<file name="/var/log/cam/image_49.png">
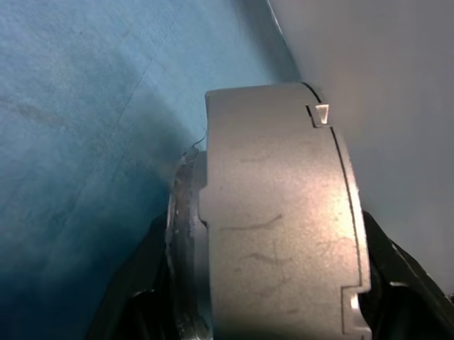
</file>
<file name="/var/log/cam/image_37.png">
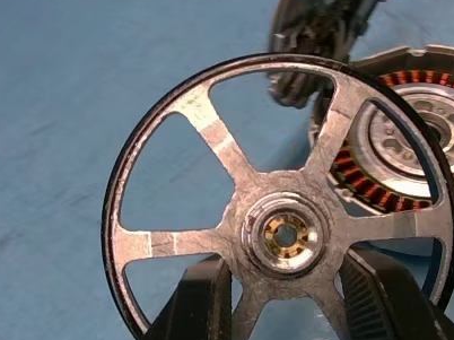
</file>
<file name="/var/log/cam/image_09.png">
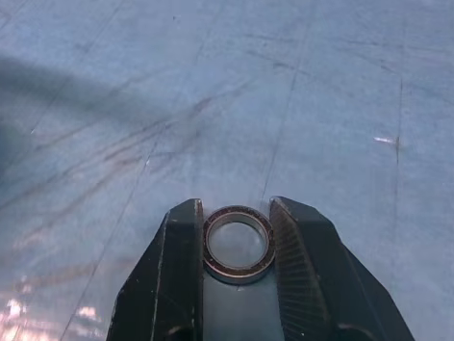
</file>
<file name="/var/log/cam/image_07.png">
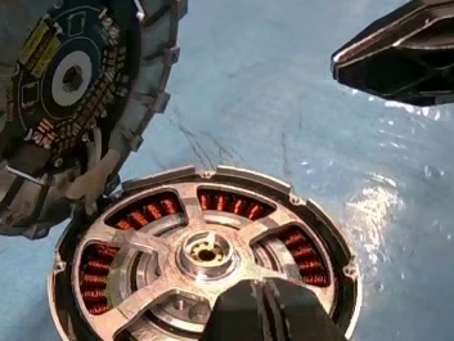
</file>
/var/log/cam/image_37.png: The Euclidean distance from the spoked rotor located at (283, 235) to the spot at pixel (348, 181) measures 8.6 centimetres.
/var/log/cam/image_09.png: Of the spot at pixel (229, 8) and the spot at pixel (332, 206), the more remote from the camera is the spot at pixel (229, 8).
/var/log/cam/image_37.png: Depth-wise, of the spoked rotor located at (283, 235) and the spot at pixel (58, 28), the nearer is the spoked rotor located at (283, 235).
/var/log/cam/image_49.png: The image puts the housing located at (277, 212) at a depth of 6.0 centimetres.
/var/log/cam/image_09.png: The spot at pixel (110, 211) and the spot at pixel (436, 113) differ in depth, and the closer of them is the spot at pixel (110, 211).
